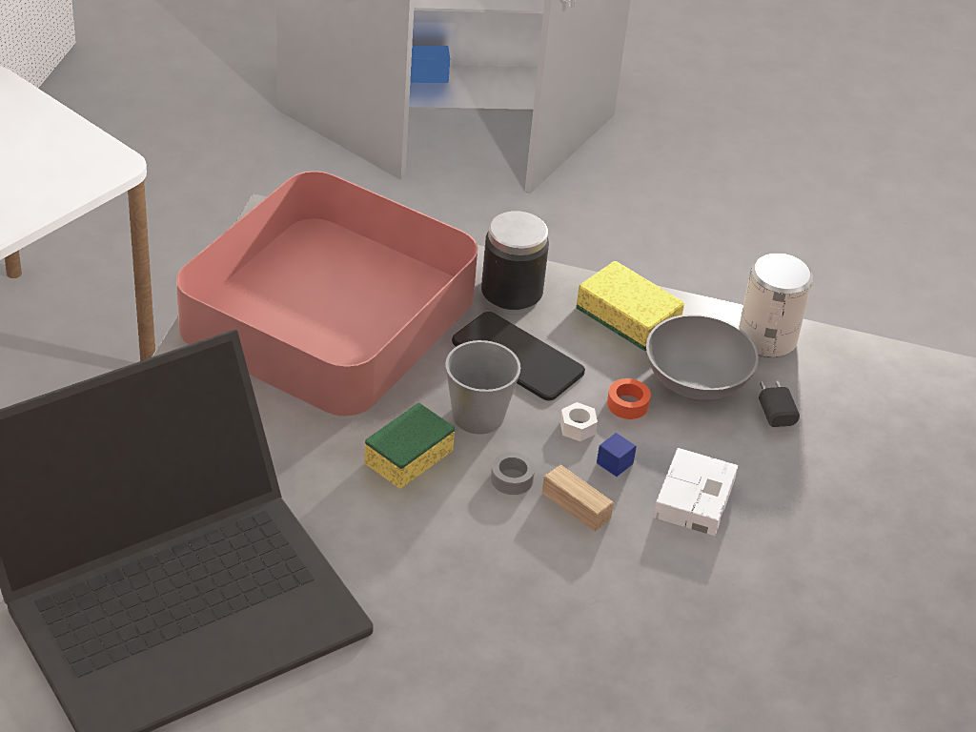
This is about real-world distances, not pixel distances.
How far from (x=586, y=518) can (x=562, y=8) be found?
5.750ft

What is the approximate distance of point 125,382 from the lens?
1.927m

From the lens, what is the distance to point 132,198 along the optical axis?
10.091 ft

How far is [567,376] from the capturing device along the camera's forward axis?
2214 mm

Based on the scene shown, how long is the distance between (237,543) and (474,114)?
2178 mm

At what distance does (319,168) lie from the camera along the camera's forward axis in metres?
3.836

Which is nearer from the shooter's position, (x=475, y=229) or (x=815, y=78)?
(x=475, y=229)

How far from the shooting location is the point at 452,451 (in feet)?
6.953

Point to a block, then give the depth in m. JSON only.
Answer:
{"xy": [578, 498], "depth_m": 2.040}

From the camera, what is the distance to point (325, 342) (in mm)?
2235

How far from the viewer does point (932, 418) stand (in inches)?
87.24

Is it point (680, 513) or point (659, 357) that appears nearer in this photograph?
point (680, 513)

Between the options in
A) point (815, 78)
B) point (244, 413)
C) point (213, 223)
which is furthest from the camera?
point (815, 78)

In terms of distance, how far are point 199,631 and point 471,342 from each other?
47.3cm

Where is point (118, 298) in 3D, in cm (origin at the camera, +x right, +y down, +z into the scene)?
(-69.1, -12.6, 349.4)

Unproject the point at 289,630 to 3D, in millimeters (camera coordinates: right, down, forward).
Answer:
(-202, 269, 1897)

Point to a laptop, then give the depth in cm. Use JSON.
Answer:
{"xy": [158, 543], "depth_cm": 197.0}

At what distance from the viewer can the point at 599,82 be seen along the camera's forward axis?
153.41 inches

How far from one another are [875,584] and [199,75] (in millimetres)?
2446
